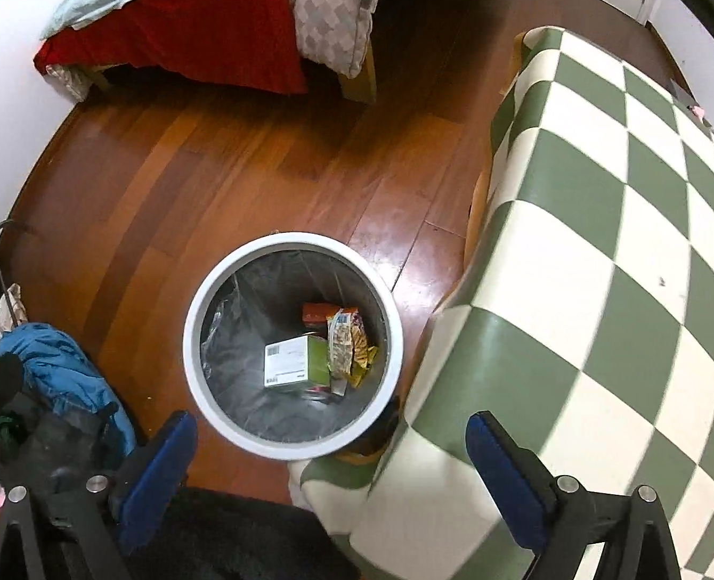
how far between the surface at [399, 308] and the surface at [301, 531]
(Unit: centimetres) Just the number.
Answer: 41.1
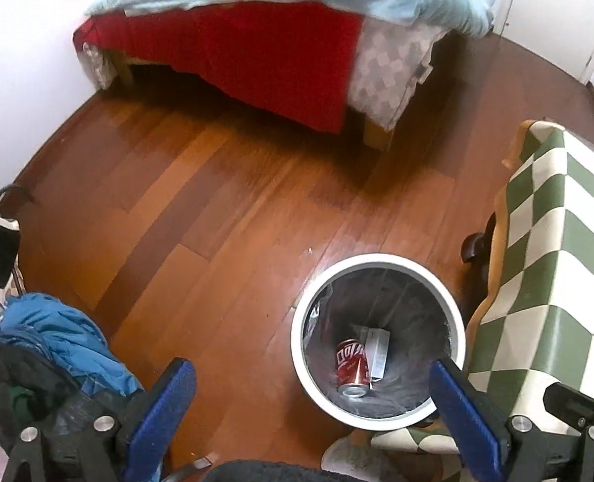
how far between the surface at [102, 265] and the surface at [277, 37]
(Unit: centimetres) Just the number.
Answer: 79.7
